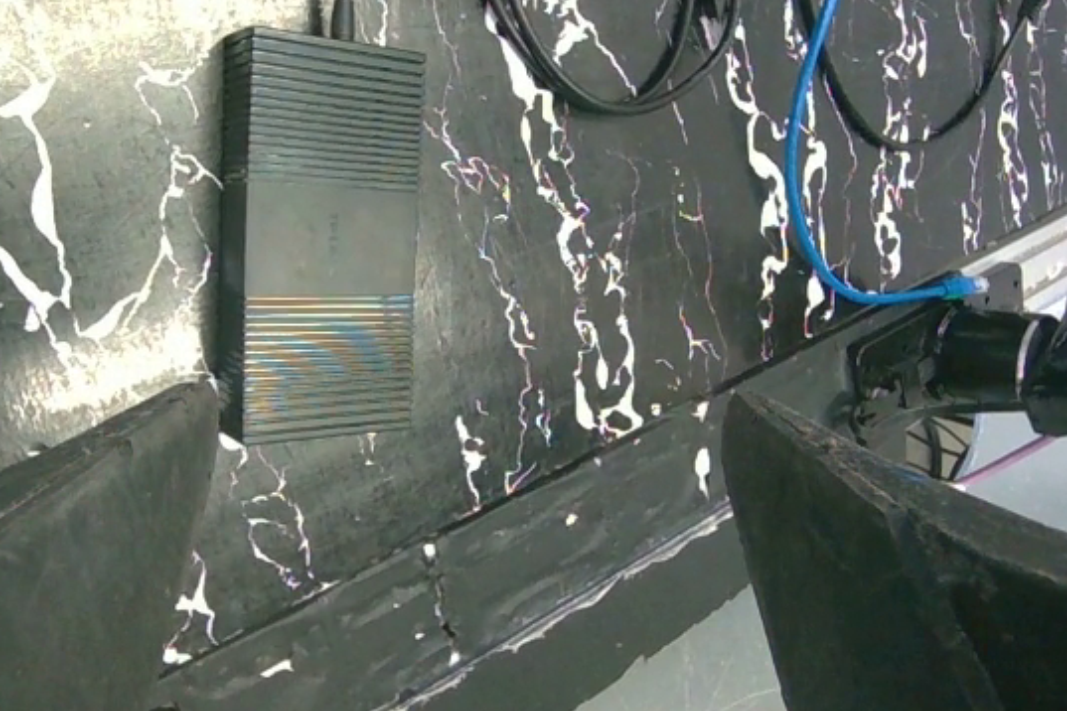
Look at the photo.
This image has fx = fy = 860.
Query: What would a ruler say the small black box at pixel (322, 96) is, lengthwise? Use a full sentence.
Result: From one end to the other, the small black box at pixel (322, 96) is roughly 13.7 centimeters.
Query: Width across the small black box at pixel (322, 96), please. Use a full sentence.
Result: To grasp the small black box at pixel (322, 96), the gripper must open about 6.9 centimeters.
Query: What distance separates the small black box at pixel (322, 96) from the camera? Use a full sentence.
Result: The small black box at pixel (322, 96) is at a depth of 29.1 centimeters.
